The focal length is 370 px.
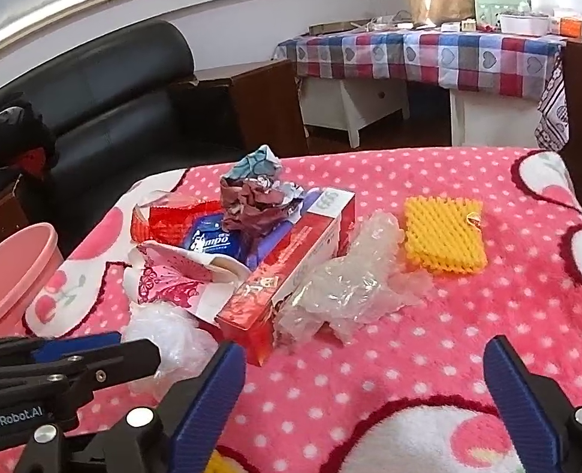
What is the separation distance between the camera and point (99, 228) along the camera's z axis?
40.6 cm

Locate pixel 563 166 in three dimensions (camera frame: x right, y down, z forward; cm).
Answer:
(25.9, -7.1, 28.3)

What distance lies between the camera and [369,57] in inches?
50.48

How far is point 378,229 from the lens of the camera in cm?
22.4

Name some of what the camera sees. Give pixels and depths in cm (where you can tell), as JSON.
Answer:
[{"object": "clear plastic wrap", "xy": [351, 286]}, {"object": "red carton", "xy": [285, 280], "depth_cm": 21.1}]

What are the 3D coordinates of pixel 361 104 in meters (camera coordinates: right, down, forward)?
(0.305, -0.608, 1.602)

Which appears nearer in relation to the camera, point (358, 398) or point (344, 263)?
point (358, 398)

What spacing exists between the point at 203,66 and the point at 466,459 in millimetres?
1659

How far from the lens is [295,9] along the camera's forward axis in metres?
1.624

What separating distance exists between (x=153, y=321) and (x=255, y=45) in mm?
1692

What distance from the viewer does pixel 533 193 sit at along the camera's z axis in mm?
259

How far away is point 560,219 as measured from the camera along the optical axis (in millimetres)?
224

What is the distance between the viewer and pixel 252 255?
262 millimetres

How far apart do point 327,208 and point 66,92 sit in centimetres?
117.4

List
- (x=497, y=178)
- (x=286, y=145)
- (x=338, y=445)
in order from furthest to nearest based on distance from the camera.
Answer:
(x=286, y=145), (x=497, y=178), (x=338, y=445)

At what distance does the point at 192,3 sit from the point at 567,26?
1.446m

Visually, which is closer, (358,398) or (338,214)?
(358,398)

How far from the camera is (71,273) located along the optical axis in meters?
0.348
